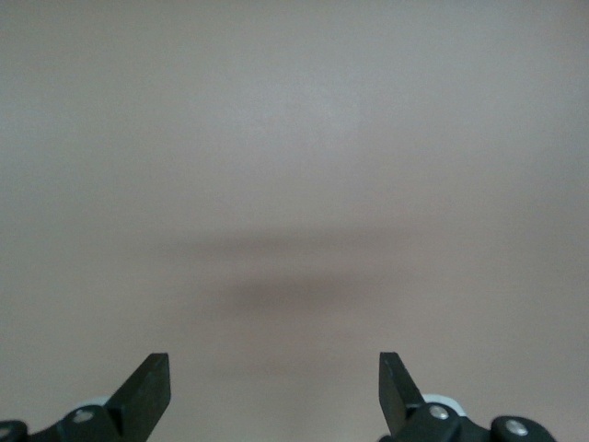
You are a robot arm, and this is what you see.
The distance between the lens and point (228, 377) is 0.595 m.
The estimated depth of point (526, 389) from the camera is 0.608 m.
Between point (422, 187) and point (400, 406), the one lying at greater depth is point (422, 187).
